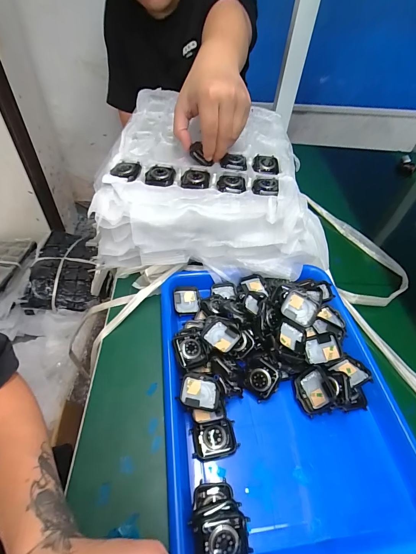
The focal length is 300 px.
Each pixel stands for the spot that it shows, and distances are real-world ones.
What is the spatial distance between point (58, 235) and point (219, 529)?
119.3 cm

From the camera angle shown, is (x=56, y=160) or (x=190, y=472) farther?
(x=56, y=160)

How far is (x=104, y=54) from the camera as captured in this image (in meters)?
1.16

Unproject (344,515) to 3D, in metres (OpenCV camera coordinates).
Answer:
(0.128, 0.224, 0.283)

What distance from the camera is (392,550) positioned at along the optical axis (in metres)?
0.25

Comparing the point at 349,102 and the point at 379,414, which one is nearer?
the point at 379,414

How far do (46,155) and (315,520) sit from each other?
1539 mm

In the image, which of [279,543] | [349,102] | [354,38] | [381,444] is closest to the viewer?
[279,543]

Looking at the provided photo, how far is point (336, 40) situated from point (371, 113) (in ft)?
1.09

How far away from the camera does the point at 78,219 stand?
5.156ft

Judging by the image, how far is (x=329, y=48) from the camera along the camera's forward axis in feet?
3.38

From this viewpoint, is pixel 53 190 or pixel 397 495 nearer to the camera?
pixel 397 495

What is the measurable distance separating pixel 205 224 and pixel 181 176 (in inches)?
3.01

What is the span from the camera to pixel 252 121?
50.5 centimetres

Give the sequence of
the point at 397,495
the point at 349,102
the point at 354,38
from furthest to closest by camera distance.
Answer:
the point at 349,102
the point at 354,38
the point at 397,495

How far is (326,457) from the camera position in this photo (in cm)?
31.4

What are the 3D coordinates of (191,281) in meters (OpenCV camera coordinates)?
(-0.024, 0.007, 0.440)

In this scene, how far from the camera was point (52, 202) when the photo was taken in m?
1.30

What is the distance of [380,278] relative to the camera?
517 millimetres

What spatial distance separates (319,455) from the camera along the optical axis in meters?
0.32

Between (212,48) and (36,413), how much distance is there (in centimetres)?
47.9

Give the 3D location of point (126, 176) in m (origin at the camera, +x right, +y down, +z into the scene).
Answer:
(-0.109, -0.134, 0.402)

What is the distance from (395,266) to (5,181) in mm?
1358
